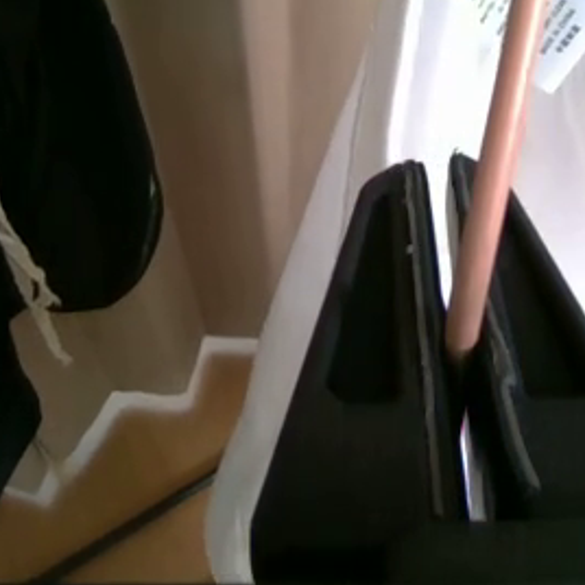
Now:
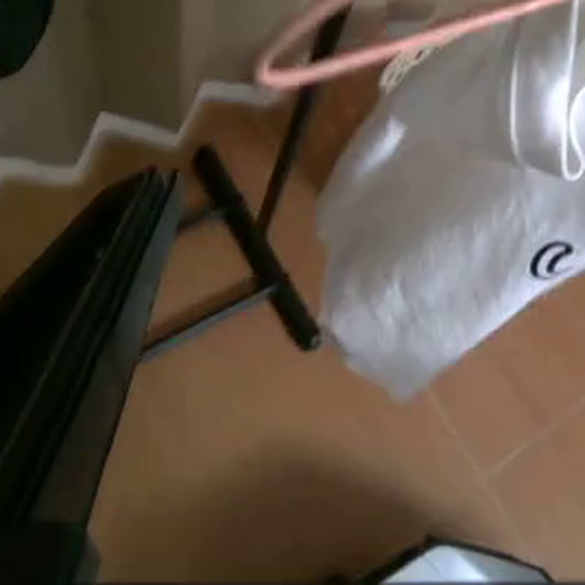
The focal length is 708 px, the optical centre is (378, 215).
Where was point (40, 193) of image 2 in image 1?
[155, 421]
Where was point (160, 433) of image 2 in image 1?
out of view
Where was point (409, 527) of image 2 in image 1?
out of view
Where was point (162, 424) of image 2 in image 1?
out of view
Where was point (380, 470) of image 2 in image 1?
out of view
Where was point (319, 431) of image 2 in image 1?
out of view
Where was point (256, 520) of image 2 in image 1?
out of view
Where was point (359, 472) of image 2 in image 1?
out of view
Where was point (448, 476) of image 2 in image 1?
out of view
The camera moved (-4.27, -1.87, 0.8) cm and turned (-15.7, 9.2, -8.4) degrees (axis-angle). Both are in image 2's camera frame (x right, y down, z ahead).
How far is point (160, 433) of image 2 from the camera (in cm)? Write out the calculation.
Same point in image 1: out of view, so can't triangulate
Estimated depth ≈ 104.4 cm
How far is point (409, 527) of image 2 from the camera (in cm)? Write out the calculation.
Same point in image 1: out of view, so can't triangulate
Estimated depth ≈ 107.0 cm
